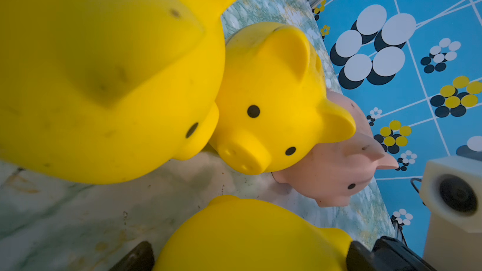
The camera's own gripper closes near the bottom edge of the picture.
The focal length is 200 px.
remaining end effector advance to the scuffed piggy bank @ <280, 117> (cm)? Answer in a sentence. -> The axial distance from the jaws to the scuffed piggy bank @ <280, 117> is 5.3 cm.
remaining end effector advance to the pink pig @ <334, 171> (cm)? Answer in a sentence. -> The axial distance from the jaws to the pink pig @ <334, 171> is 8.8 cm.
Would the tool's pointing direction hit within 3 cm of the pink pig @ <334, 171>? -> nope
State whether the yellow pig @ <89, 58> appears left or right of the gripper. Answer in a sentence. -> In the photo, the yellow pig @ <89, 58> is found to the left of the gripper.
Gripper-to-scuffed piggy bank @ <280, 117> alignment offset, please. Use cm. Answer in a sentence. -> Before approaching the scuffed piggy bank @ <280, 117>, the arm must first move 2.2 cm right and 4.5 cm up.
